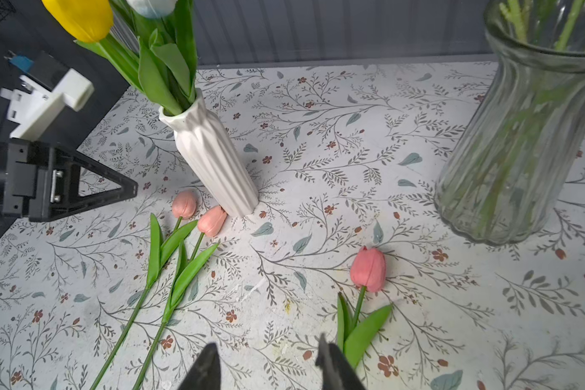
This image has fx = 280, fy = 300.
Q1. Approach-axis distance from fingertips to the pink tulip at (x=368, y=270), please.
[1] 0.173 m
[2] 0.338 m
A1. [1]

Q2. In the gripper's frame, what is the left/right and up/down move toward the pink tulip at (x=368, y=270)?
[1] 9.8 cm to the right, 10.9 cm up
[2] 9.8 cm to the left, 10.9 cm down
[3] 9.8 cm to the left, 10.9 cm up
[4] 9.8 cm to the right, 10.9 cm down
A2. [4]

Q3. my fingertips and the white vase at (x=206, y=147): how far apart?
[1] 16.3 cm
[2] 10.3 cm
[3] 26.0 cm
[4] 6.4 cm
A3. [3]

